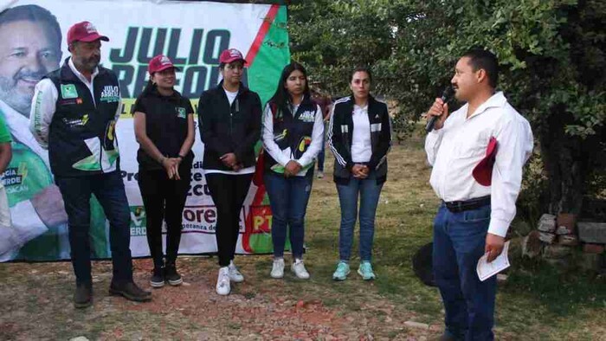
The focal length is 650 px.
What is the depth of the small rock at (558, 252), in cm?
577.7
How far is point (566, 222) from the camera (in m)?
5.762
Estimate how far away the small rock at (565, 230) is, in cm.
575.0
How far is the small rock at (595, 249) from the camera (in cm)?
568.4
